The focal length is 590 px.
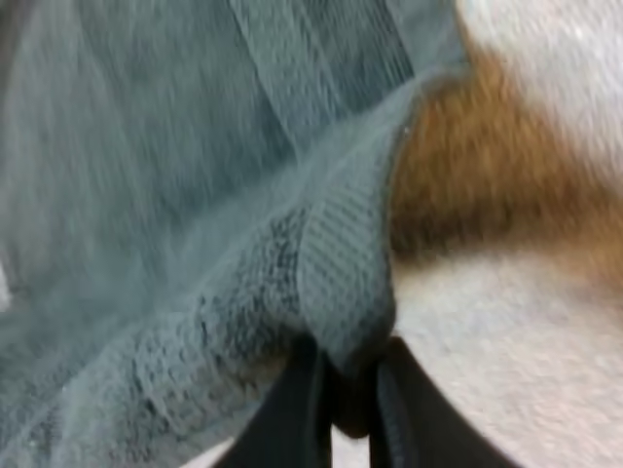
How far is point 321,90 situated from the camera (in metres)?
0.21

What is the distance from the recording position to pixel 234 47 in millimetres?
231

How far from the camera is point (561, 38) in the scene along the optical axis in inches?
6.62

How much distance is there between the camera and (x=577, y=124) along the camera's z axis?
0.17 meters

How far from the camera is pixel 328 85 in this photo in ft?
0.68

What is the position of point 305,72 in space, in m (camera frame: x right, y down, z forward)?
(-0.005, -0.060, 0.210)

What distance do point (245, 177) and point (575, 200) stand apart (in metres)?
0.12

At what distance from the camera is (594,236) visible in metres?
0.17

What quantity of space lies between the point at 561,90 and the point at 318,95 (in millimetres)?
80

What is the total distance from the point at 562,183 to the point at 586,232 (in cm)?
1.6

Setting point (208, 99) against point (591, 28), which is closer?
point (591, 28)

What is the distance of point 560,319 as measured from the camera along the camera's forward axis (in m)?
0.18

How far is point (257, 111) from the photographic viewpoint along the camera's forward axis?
230mm

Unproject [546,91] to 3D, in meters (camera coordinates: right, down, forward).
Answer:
(0.065, -0.044, 0.172)

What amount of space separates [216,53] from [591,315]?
0.545 ft

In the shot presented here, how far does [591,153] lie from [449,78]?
48mm

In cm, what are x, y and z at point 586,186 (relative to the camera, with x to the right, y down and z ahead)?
(7.7, -1.6, 17.1)

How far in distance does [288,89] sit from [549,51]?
0.09 m

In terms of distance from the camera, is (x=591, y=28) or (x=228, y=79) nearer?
(x=591, y=28)

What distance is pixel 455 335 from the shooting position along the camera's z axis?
20.3 cm
